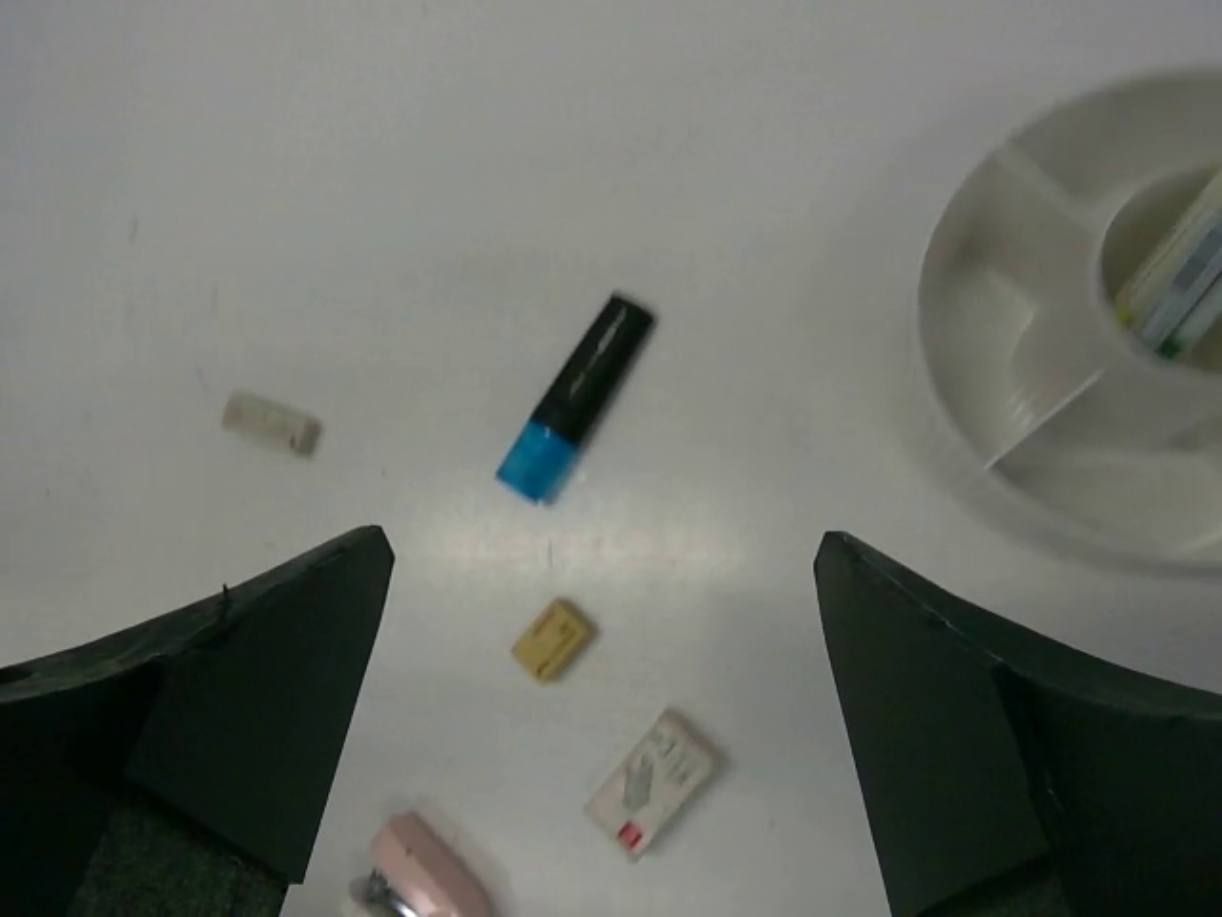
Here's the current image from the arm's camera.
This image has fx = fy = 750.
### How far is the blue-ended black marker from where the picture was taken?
I'd estimate 35 cm.

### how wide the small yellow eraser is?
Something like 2 cm.

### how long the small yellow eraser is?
Around 4 cm long.

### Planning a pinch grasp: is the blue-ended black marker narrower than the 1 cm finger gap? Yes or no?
no

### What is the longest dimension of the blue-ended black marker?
It's about 10 cm long.

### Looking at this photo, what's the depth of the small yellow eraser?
Around 33 cm.

